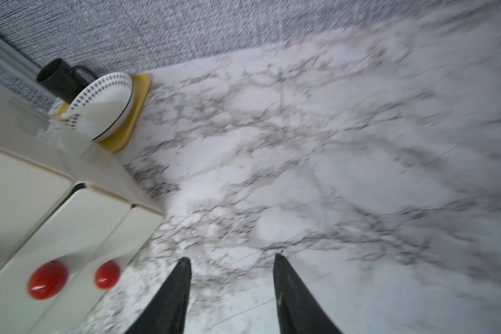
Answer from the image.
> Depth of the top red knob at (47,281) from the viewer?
The camera is 0.181 m from the top red knob at (47,281).
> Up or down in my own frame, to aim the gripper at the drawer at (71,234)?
In the tool frame, pointing straight at the drawer at (71,234) requires the gripper to move down.
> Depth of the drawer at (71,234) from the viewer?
The camera is 0.196 m from the drawer at (71,234).
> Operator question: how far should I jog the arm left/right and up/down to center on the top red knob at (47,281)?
Jog 0.180 m left and 0.089 m down.
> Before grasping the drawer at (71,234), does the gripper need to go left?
yes
